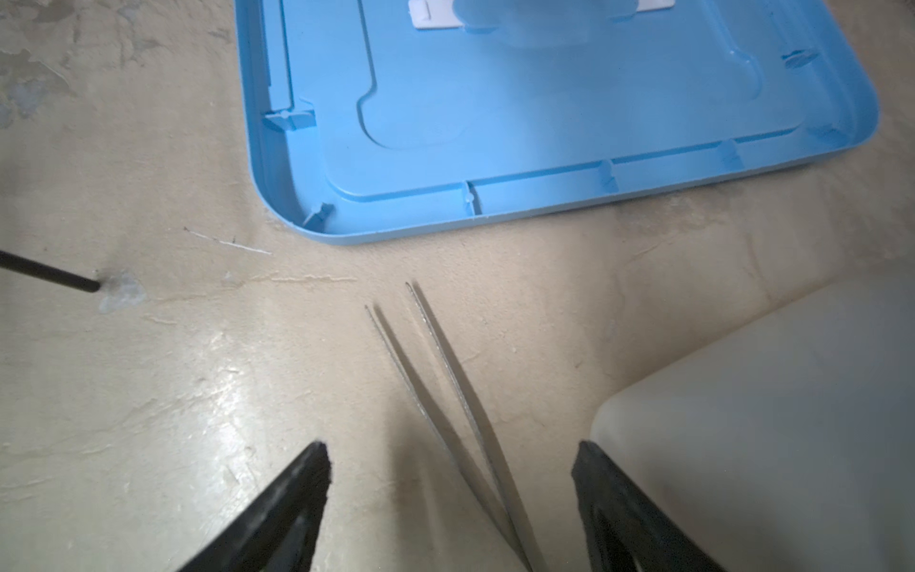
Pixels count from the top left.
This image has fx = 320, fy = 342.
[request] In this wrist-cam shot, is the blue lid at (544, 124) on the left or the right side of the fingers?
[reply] Relative to the end effector, the blue lid at (544, 124) falls on the right.
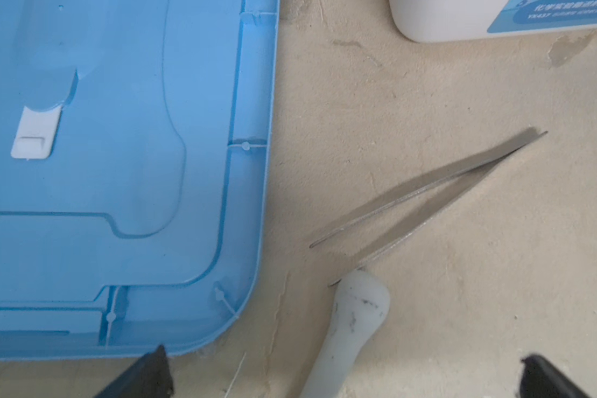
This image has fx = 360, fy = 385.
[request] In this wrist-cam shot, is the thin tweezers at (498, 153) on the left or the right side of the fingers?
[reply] Relative to the end effector, the thin tweezers at (498, 153) falls on the right.
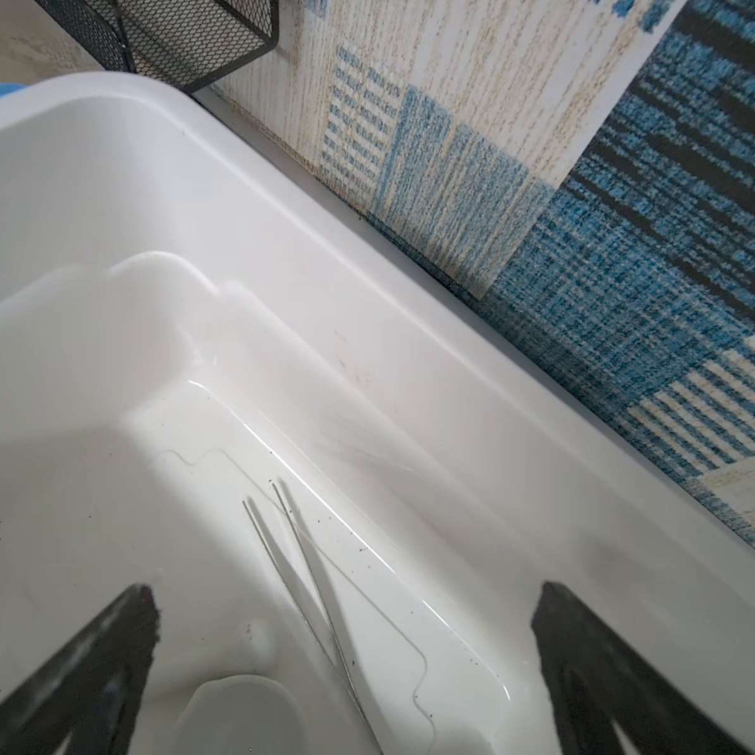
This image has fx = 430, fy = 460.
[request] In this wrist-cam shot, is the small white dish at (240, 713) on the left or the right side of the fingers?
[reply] Relative to the end effector, the small white dish at (240, 713) falls on the left.
